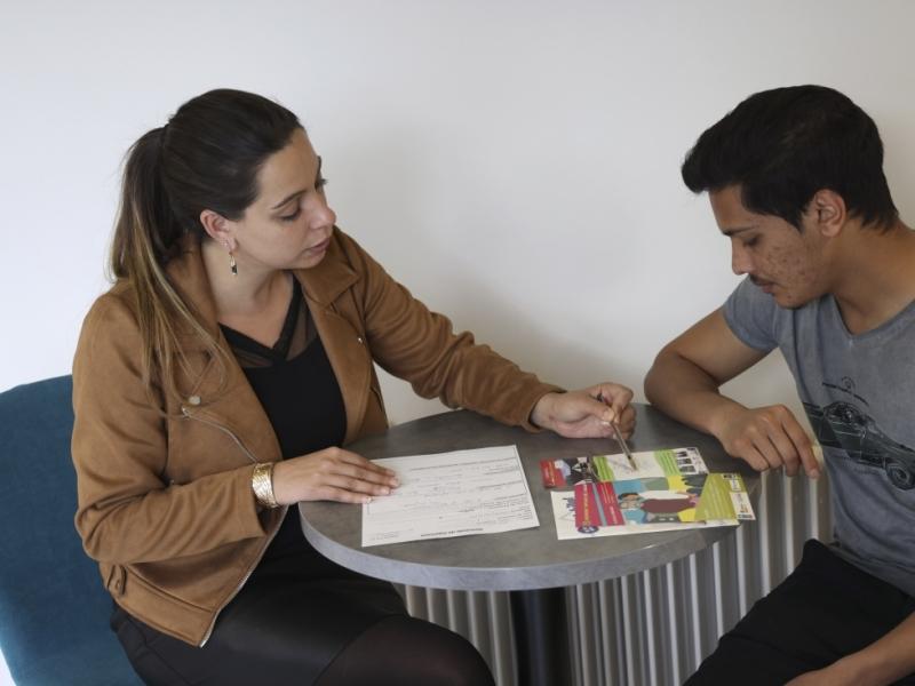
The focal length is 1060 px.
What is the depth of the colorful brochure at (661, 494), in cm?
155.5
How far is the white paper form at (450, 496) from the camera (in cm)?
160.2
